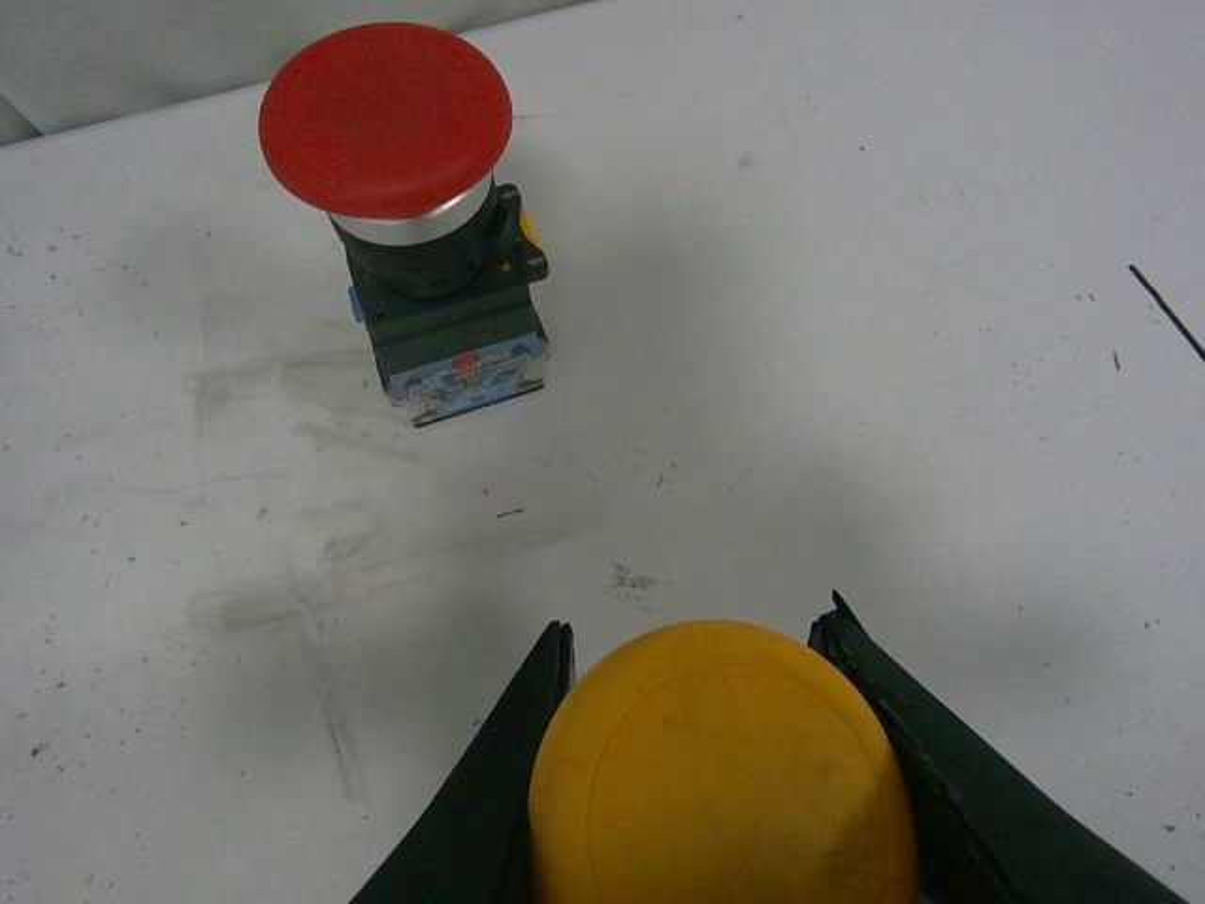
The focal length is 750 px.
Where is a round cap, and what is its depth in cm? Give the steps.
Pixel: (386, 117)
Endpoints: (260, 121), (511, 121)
Size in pixels = 511 - 260 = 251 px
Physical size: about 3.7 cm
Depth = focal length * physical size / size in pixels = 750 * 3.7 / 251 = 11.1 cm
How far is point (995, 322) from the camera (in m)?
0.188
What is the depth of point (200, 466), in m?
0.171
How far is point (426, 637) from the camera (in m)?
0.156
